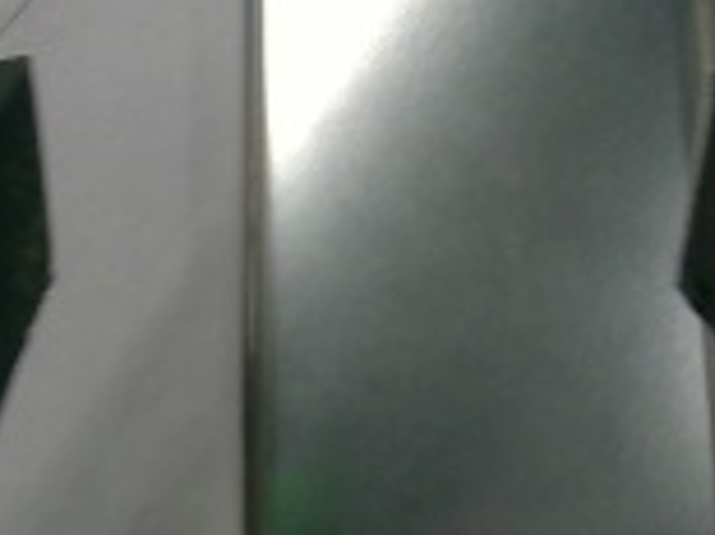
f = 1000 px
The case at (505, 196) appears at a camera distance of 0.16 meters.
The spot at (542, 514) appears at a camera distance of 0.15 meters.
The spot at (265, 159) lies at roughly 0.16 meters from the camera.
